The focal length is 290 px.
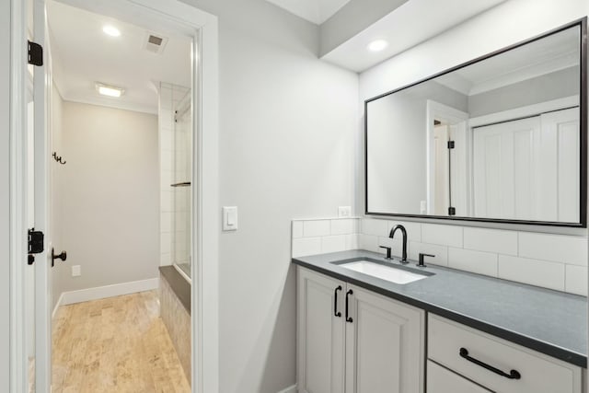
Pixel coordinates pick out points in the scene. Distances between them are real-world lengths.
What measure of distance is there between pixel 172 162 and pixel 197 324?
2.05 meters

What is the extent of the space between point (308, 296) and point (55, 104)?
9.51 ft

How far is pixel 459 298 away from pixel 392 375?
418 mm

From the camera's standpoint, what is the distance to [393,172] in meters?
1.87

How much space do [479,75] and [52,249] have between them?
84.6 inches

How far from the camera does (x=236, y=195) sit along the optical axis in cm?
154

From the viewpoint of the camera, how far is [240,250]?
156 centimetres

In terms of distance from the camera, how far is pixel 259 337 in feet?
5.34

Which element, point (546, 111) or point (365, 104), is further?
point (365, 104)

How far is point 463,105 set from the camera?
1.50 metres

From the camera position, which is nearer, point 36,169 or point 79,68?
point 36,169

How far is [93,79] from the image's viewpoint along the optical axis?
289cm

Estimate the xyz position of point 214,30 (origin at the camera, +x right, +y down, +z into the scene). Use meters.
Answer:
(-0.39, -0.82, 1.44)

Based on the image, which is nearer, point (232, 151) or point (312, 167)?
point (232, 151)

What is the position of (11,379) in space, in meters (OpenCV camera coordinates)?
(-0.91, 0.59, 0.94)

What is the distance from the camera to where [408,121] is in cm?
179

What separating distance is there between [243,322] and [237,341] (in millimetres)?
100

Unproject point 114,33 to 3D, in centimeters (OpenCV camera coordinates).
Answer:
(-128, -116, 208)

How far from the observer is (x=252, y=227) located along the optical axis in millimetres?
1602

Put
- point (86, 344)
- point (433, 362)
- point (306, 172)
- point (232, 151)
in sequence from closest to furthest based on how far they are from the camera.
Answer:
point (433, 362)
point (232, 151)
point (306, 172)
point (86, 344)

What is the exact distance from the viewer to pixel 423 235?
5.47ft

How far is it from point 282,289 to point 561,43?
1.71 metres

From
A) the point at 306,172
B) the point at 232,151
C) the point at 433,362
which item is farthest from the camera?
the point at 306,172
